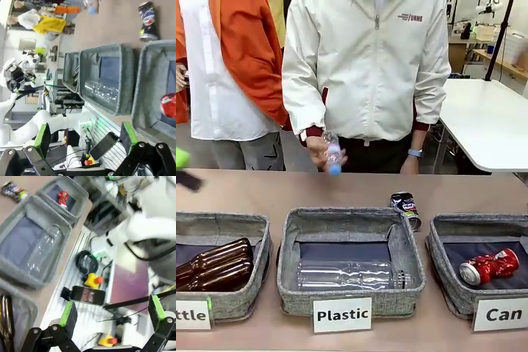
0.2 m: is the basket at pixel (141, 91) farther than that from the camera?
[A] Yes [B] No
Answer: A
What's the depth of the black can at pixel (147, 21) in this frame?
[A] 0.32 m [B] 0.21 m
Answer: A
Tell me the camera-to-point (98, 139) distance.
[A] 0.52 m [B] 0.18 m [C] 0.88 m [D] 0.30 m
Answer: C
